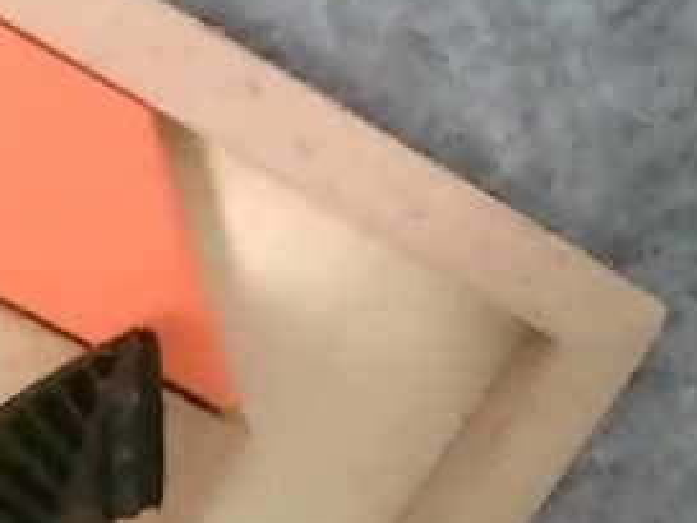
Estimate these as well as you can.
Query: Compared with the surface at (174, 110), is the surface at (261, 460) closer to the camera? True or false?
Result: false
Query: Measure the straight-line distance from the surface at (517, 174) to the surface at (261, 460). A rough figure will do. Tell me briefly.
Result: Roughly 0.05 m in a straight line.
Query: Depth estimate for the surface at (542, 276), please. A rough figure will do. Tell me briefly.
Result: I'd estimate 0.13 m.
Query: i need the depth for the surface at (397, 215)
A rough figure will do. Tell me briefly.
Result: About 0.13 m.
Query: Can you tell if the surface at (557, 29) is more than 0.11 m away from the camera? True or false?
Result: true
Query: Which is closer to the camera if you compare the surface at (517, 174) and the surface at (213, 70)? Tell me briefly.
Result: The surface at (213, 70) is the nearer one.
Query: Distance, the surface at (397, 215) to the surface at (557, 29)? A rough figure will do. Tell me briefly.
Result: Approximately 0.03 m.
